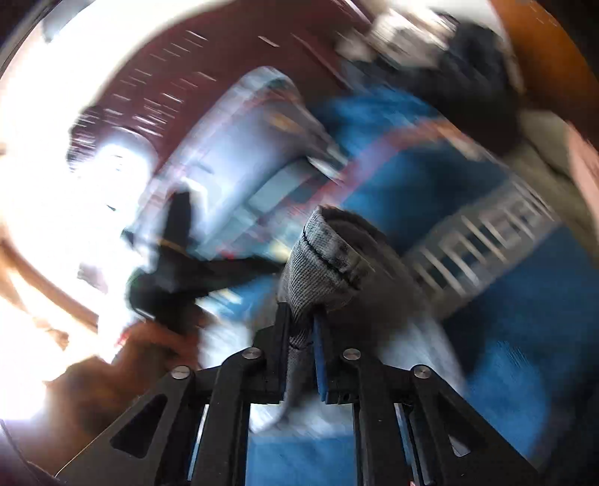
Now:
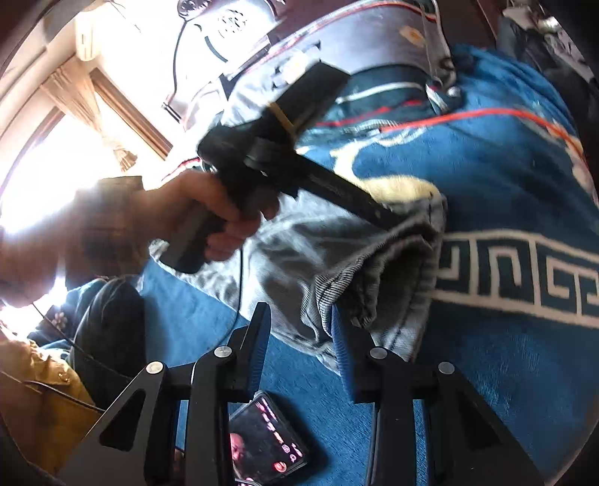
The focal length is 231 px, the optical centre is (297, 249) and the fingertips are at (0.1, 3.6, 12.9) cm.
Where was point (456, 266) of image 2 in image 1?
[429, 278]
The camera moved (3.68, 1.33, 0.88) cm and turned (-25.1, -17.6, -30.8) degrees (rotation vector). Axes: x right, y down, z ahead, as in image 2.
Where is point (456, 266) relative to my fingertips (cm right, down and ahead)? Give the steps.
Same point in image 1: (429, 278)
Lens distortion: too large to triangulate
Depth by eye ~ 13.5 cm
Right of the camera ~ 11.3 cm
Down from the camera ~ 1.2 cm
From the fingertips = (right, down, depth) - fingertips = (11.3, 1.2, 13.5) - (0.1, 3.6, 12.9) = (11.2, -2.4, 0.6) cm
Would closing now pinch that exact spot? no
